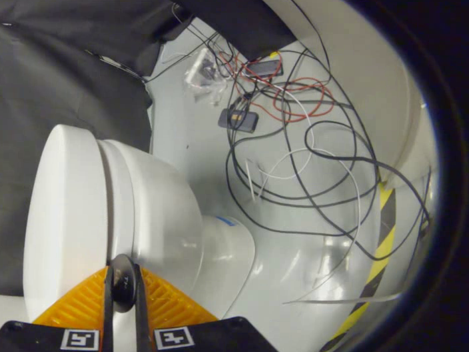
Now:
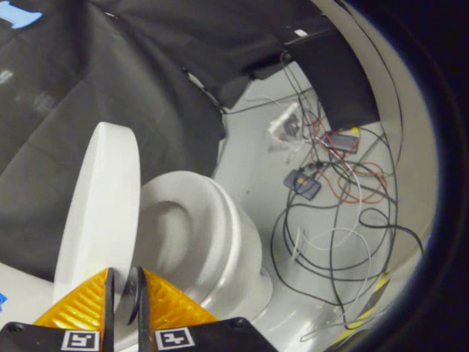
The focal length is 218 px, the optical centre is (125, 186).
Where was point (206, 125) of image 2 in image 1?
[129, 99]
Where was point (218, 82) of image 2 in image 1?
[132, 55]
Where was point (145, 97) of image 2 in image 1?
[55, 90]
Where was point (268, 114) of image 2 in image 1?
[184, 67]
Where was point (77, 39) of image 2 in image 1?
out of view
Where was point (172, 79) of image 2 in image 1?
[82, 65]
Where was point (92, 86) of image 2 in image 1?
[0, 96]
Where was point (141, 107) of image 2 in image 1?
[54, 101]
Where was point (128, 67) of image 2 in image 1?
[30, 67]
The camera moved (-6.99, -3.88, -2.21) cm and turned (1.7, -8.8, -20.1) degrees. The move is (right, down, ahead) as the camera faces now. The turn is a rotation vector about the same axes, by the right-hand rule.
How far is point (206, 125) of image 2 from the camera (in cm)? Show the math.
In image 1: (129, 99)
Lens distortion: too large to triangulate
Estimated depth ≈ 85.2 cm
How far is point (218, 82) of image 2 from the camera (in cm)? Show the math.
In image 1: (132, 55)
Lens distortion: too large to triangulate
Estimated depth ≈ 78.8 cm
